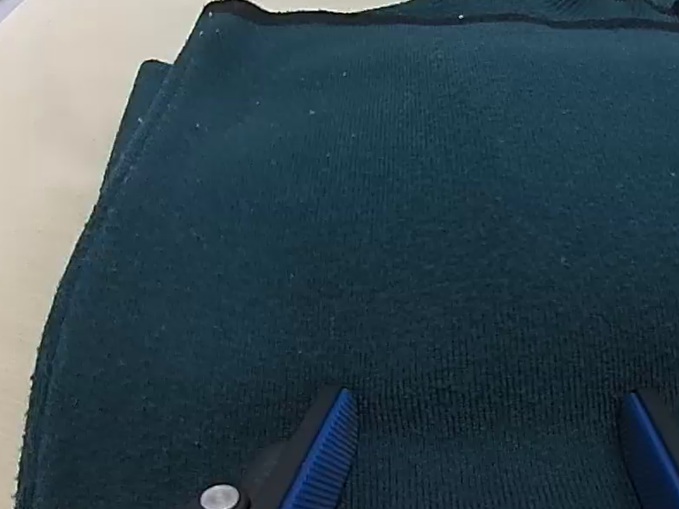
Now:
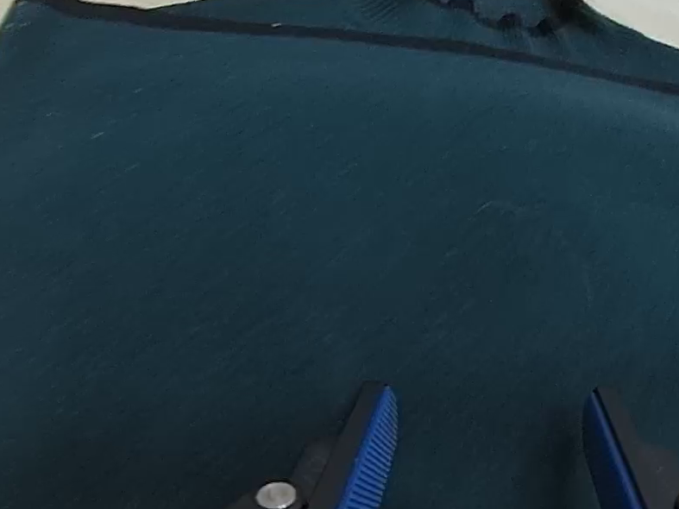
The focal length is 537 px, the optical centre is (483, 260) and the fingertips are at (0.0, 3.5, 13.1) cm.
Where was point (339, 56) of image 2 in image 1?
[537, 36]
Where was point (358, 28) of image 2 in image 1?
[545, 17]
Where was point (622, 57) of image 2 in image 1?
out of view
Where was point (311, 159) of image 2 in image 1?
[530, 110]
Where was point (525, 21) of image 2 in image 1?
out of view
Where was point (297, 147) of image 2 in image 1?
[516, 101]
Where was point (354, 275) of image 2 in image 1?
[584, 197]
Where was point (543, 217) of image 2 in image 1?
out of view
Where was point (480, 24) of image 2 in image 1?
[655, 10]
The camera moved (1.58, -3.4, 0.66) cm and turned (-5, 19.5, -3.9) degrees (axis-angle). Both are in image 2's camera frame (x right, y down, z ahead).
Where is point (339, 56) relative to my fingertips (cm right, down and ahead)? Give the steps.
In image 1: (537, 36)
Lens distortion: significant, but it mostly cancels in the depth
Without the rotation = (537, 36) rotated by (5, -19.5, 3.9) degrees = (368, -29)
Shift in y = -29 - 56 = -85 px
Pixels from centre = -29 - 260 = -289 px
Depth = (focal length * move down - pixels from centre * move ahead) / shift = (537 * (-3.4) - (-289) * 0.66) / (-85) = (-1825.8 - (-190.74)) / (-85) = -1635.06 / (-85) = 19.2 cm
Right of the camera ~ -5.6 cm
Down from the camera ~ -8.0 cm
Offset = (right, down, depth) - fingertips = (-5.6, -8.0, 19.2) - (0.0, 3.5, 13.1) = (-5.6, -11.5, 6.1) cm
Would closing now pinch that exact spot? no
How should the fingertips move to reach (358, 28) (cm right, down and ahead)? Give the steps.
In image 1: (545, 17)
Lens distortion: significant, but it mostly cancels in the depth
Without the rotation = (545, 17) rotated by (5, -19.5, 3.9) degrees = (378, -47)
Shift in y = -47 - 28 = -75 px
Pixels from centre = -47 - 260 = -307 px
Depth = (focal length * move down - pixels from centre * move ahead) / shift = (537 * (-3.4) - (-307) * 0.66) / (-75) = (-1825.8 - (-202.62)) / (-75) = -1623.18 / (-75) = 21.6 cm
Right of the camera ~ -5.5 cm
Down from the camera ~ -10.3 cm
Offset = (right, down, depth) - fingertips = (-5.5, -10.3, 21.6) - (0.0, 3.5, 13.1) = (-5.5, -13.8, 8.5) cm
Would closing now pinch that exact spot? no
